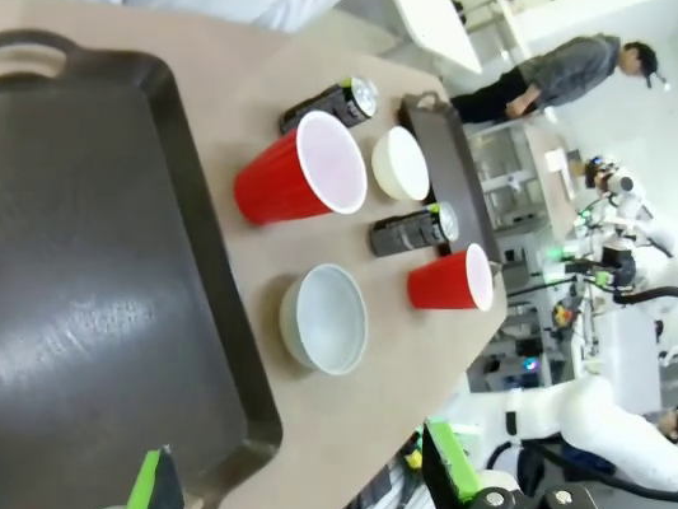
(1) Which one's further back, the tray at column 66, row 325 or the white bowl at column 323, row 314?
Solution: The white bowl.
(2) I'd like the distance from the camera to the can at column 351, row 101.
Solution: 45.1 cm.
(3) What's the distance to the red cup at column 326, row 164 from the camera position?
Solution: 45.5 cm.
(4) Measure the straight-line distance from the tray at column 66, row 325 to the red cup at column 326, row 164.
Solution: 28.8 cm.
